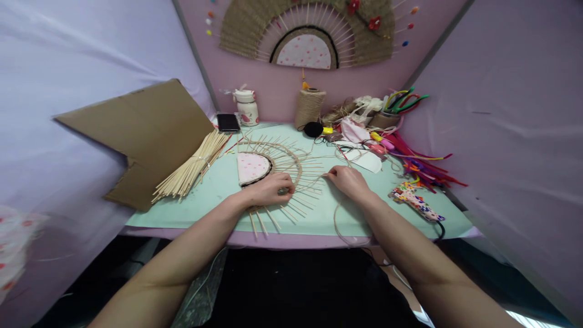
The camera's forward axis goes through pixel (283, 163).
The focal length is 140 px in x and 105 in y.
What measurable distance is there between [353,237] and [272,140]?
457mm

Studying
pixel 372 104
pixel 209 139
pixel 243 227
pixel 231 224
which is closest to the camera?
pixel 231 224

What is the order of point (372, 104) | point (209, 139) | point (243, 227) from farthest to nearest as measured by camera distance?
point (372, 104) > point (209, 139) > point (243, 227)

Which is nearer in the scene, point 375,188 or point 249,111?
point 375,188

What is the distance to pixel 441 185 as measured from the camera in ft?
1.31

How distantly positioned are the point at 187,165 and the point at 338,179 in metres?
0.41

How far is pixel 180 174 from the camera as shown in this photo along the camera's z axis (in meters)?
0.36

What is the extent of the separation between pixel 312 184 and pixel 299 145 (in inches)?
8.60

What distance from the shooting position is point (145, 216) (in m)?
0.32

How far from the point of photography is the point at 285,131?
24.43 inches

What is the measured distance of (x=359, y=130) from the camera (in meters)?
0.56

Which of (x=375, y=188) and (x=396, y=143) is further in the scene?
(x=396, y=143)

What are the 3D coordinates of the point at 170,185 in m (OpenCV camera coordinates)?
(-0.267, 0.069, 0.338)

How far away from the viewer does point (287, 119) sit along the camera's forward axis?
0.67 m

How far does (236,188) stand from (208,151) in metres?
0.20

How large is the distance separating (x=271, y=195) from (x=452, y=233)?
469mm

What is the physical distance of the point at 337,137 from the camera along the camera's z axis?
56.1cm

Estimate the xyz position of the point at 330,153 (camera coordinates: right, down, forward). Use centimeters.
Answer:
(16.6, -4.9, 51.4)

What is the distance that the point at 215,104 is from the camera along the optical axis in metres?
0.64

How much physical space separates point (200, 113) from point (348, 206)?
579 mm

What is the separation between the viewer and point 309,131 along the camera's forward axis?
33.30 inches

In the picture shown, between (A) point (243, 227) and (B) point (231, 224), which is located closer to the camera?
(B) point (231, 224)

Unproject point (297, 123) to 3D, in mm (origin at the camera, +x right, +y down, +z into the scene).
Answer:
(58, -227, 615)
